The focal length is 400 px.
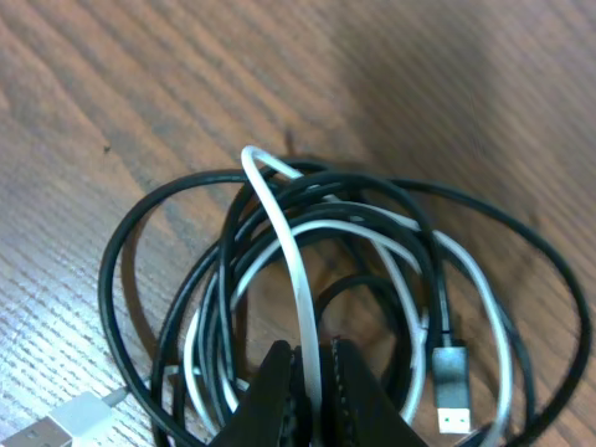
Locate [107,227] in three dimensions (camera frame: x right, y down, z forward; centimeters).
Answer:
(-7.1, 0.2, 15.2)

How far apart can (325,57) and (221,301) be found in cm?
10.8

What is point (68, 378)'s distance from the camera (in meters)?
0.148

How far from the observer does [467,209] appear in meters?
0.177

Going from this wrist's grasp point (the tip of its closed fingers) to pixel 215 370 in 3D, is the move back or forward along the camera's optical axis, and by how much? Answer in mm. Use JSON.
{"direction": "forward", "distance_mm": 46}

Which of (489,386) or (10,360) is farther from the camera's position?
(489,386)

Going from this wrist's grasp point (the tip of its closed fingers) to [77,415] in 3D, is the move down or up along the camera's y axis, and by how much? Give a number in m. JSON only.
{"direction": "down", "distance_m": 0.022}

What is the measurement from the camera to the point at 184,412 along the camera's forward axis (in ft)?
0.492

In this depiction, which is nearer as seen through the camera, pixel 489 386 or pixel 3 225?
pixel 3 225

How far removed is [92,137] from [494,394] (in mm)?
199

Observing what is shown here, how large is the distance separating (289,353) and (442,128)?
5.31 inches

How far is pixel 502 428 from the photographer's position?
0.169 metres

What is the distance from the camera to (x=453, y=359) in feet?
0.524

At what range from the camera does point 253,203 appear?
157mm

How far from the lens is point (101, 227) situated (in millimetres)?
152

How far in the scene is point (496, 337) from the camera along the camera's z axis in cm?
17.1

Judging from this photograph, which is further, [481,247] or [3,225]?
[481,247]

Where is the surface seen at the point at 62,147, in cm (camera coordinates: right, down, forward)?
(-8.7, -2.8, 15.1)

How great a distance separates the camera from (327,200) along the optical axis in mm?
158

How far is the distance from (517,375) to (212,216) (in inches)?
5.98

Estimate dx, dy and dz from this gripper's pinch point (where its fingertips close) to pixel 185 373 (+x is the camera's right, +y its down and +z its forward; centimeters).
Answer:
(-4.3, 2.0, 5.0)

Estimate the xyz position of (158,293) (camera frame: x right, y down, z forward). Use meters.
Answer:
(-0.053, 0.027, 0.154)

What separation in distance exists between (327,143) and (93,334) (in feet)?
0.380

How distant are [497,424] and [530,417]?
1.8 centimetres

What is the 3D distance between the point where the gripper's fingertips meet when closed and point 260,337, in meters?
0.068
